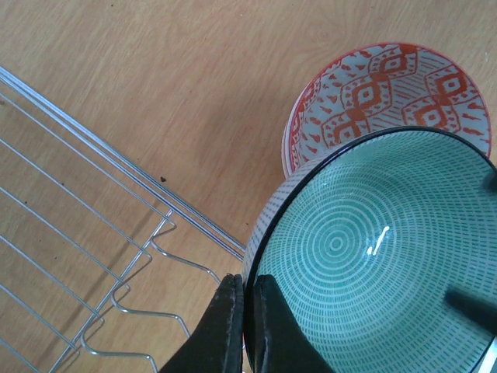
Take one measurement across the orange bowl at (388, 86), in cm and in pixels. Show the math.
Actual size ≈ 11.0 cm
Opposite edges: (289, 114), (481, 95)
Apparent size = sqrt((481 - 289)^2 + (114 - 95)^2) = 193 px
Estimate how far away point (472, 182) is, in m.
0.12
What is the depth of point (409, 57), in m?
0.18
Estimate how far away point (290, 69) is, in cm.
28.2
